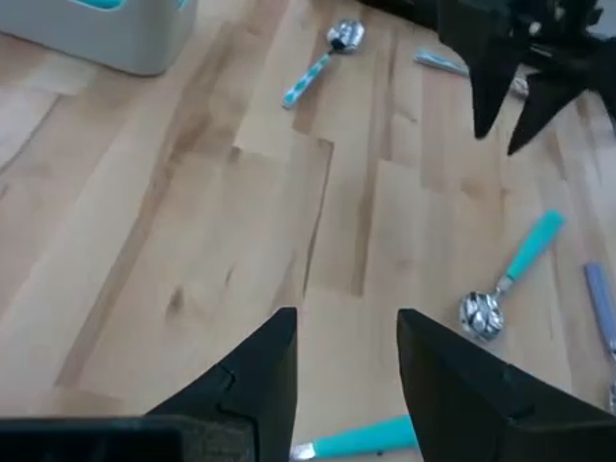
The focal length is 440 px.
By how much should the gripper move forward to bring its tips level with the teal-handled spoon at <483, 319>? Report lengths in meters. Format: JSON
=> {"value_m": 0.203}
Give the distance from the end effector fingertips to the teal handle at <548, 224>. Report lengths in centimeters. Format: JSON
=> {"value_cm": 38.5}
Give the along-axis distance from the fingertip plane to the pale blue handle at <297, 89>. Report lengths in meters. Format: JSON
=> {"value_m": 0.363}
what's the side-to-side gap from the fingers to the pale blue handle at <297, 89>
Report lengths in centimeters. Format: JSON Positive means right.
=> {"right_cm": -2.3}
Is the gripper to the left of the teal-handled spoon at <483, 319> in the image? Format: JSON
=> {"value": true}
